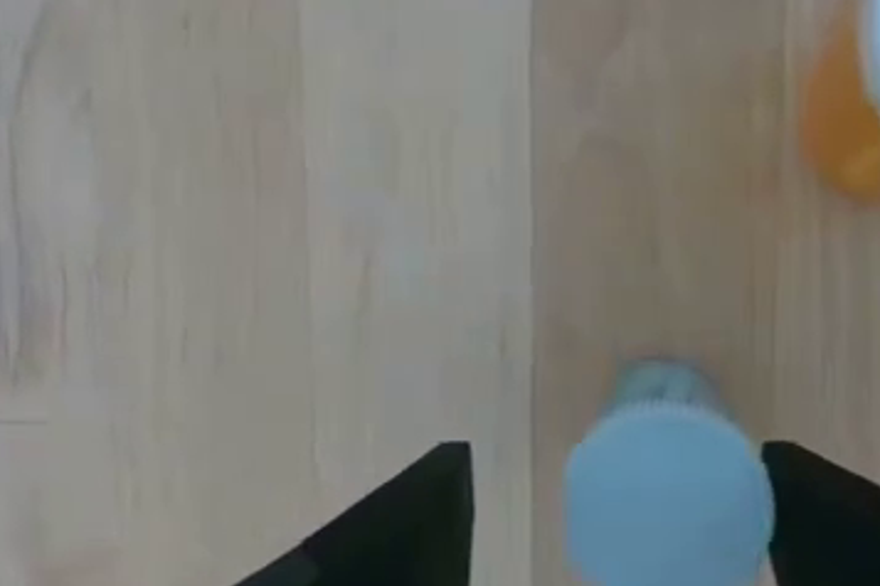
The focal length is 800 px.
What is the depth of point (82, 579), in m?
0.179
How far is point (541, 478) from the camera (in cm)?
16.2
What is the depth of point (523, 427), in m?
0.161
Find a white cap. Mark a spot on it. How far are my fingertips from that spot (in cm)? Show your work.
Where the fingertips would meet: at (622, 481), depth ≈ 11.0 cm
White cap: at (666, 471), depth ≈ 9.5 cm
Forward = object depth - fingertip depth = 9.5 - 11.0 = -1.5 cm
Right of the fingertips ≈ 0.4 cm
Down from the fingertips ≈ -0.4 cm
Straight-line distance = √(forward² + right² + down²) = √((-1.5)² + 0.4² + (-0.4)²) = 1.6 cm
